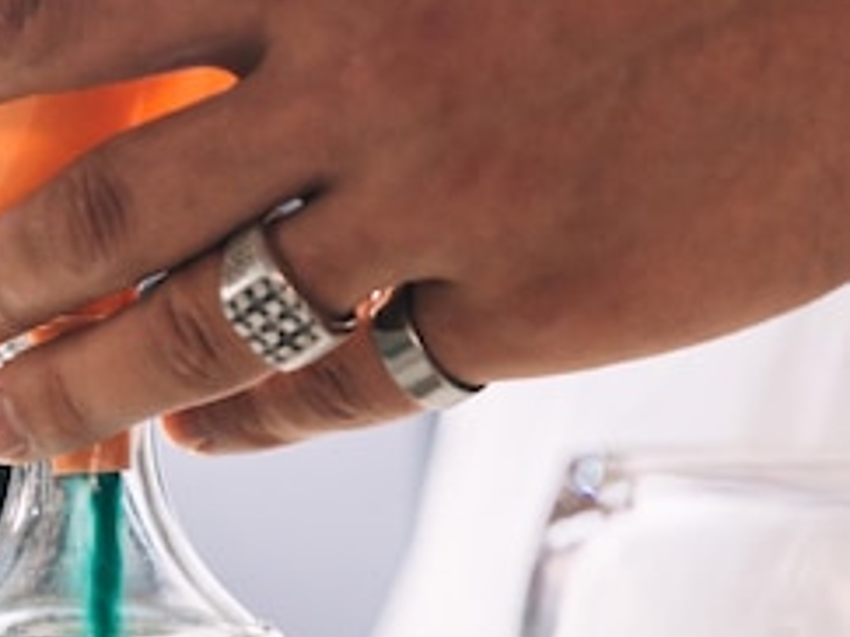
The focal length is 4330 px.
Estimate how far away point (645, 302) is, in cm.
81.6
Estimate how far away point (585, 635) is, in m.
0.669
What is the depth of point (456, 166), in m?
0.793
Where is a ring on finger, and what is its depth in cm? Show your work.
Pixel: (274, 306)
Edge pixels: (225, 246), (316, 358)
Span in pixels = √((316 - 225)² + (358 - 246)²) = 144 px
Real span ≈ 2.7 cm
Distance = focal length × real span / span in pixels = 4330 × 2.7 / 144 = 81.2 cm
